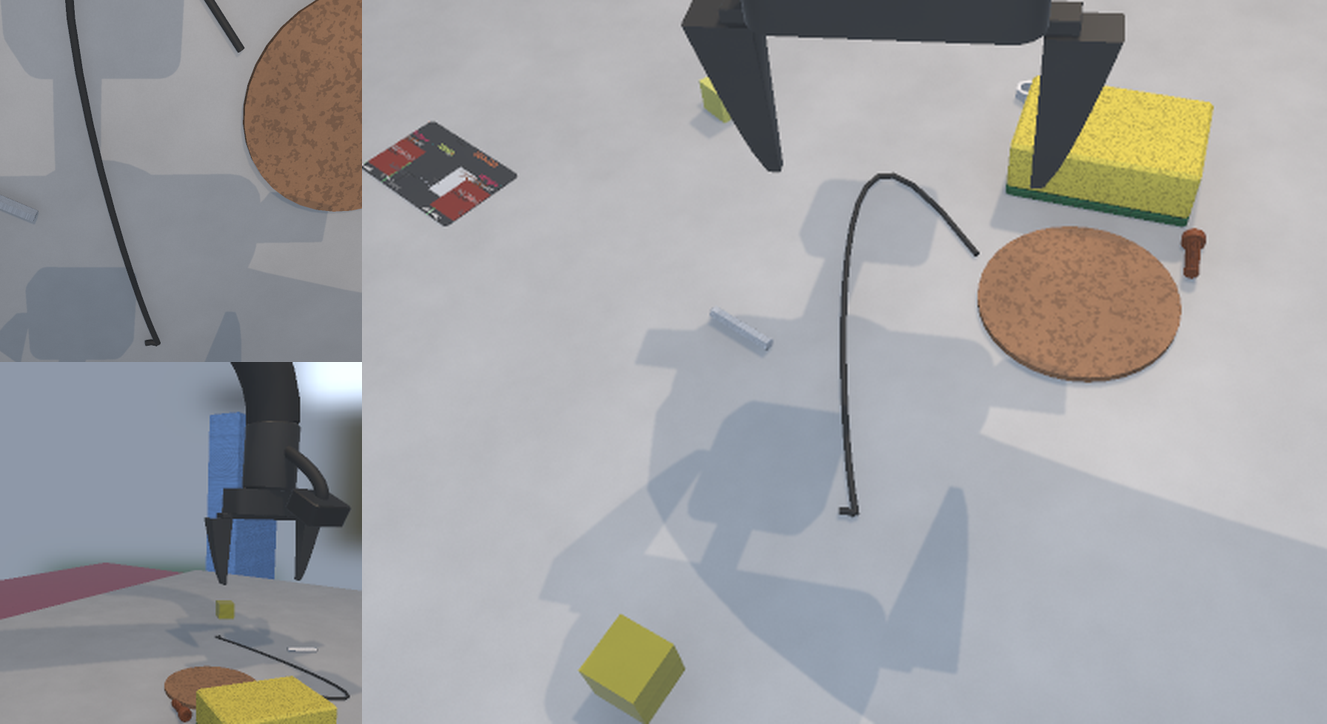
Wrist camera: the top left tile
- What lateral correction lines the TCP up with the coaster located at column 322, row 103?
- 2.6 inches right.
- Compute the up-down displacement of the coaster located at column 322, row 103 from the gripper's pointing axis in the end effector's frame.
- 1.3 inches up.
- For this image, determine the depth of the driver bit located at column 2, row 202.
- 7.6 inches.
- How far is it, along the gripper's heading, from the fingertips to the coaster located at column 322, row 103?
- 4.0 inches.
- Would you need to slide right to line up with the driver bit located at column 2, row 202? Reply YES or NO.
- NO.
